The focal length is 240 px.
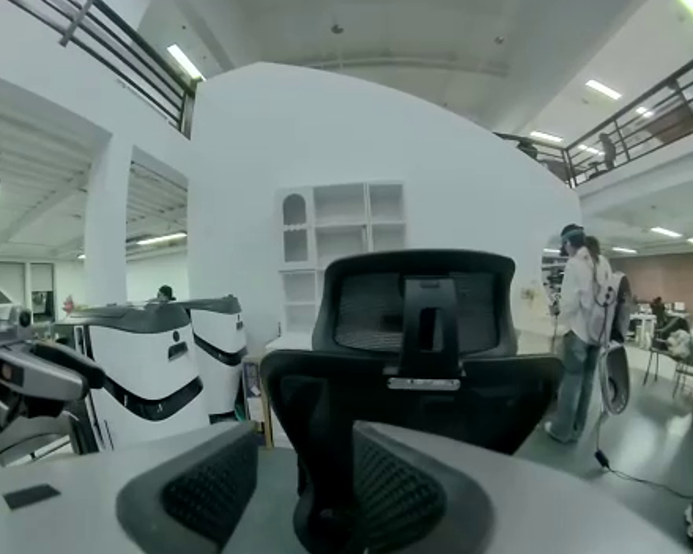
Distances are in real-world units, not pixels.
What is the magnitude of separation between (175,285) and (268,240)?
328.2 cm

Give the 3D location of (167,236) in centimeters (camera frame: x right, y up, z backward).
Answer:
(-314.2, 81.5, -351.3)

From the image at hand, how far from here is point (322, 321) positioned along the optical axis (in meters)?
0.404

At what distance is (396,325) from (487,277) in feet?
0.524

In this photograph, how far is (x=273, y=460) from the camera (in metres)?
1.192

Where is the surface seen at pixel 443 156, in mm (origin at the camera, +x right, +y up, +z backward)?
(841, 1030, -1933)

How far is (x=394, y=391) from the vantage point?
312 mm

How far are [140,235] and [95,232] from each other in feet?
10.586

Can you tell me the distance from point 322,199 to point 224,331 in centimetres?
128.1

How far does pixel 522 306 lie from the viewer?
195.0 cm

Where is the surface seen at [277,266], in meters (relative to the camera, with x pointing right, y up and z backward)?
(-0.518, 0.085, -1.759)

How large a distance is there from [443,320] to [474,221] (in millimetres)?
1993

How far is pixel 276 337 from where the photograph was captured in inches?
74.40

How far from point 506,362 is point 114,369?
120.1 centimetres

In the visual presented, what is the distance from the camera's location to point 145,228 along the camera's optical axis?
3371mm

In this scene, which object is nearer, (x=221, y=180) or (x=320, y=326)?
(x=320, y=326)

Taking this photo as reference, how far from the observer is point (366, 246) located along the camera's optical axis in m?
1.789

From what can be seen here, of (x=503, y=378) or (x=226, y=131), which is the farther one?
(x=226, y=131)

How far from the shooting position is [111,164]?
1.127 meters

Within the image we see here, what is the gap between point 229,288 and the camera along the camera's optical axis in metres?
1.957

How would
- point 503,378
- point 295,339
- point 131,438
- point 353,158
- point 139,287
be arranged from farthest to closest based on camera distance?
point 139,287 > point 353,158 > point 295,339 > point 131,438 > point 503,378

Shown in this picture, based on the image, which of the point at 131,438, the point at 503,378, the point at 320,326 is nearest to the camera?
the point at 503,378

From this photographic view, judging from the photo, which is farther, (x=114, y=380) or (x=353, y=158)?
(x=353, y=158)
